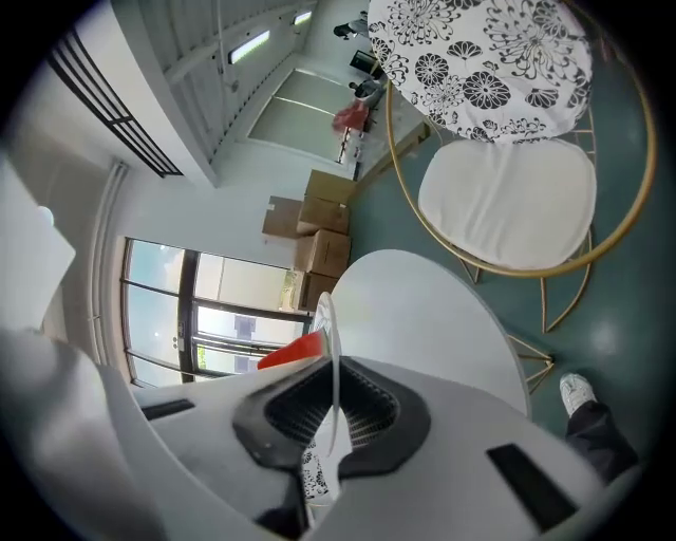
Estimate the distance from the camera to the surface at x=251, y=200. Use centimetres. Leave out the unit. 242
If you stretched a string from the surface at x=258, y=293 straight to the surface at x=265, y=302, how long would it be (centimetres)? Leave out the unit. 22
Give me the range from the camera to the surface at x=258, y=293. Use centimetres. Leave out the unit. 277
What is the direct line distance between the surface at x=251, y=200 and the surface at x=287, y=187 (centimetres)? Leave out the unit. 67
